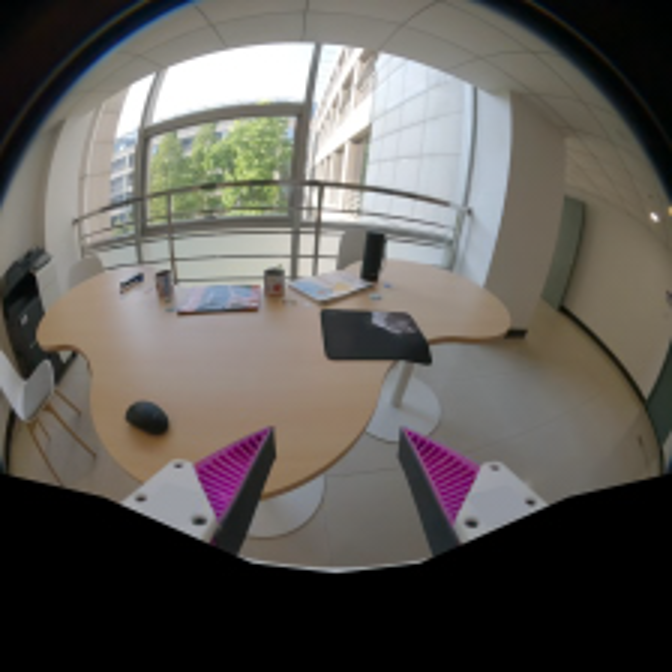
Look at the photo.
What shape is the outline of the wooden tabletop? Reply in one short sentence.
It has an irregular, curvy outline with rounded lobes.
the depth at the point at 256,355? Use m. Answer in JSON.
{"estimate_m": 0.61}
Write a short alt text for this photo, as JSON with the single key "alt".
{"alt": "Fisheye view of a bright office with a curvy wooden table by a large window, seen above two gripper fingers"}
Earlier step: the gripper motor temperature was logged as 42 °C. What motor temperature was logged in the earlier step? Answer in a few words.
42 °C
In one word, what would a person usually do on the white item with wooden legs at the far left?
Sit
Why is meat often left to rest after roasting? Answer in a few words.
To help it keep its juices
